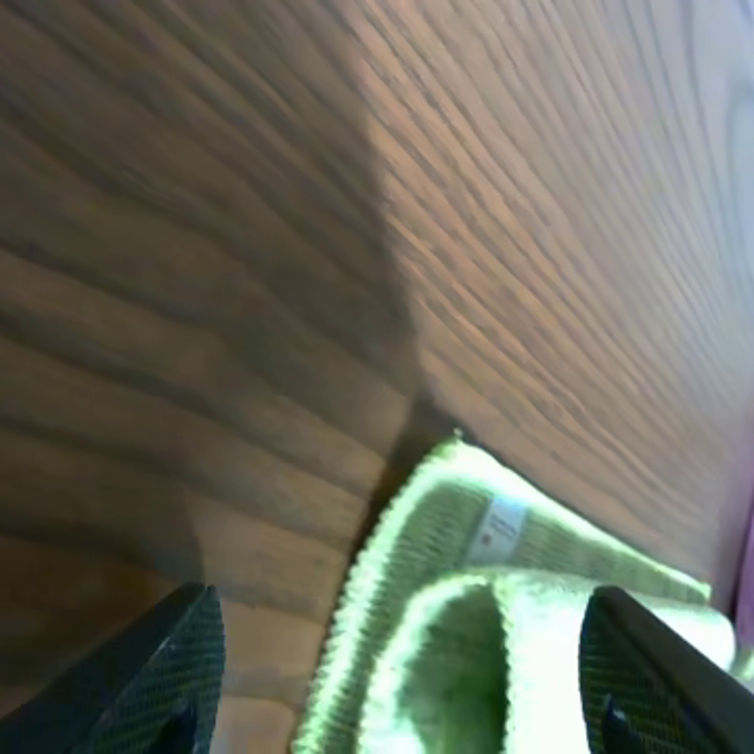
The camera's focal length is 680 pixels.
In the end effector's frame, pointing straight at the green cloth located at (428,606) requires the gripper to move down.
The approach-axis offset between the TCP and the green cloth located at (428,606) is 3.6cm.
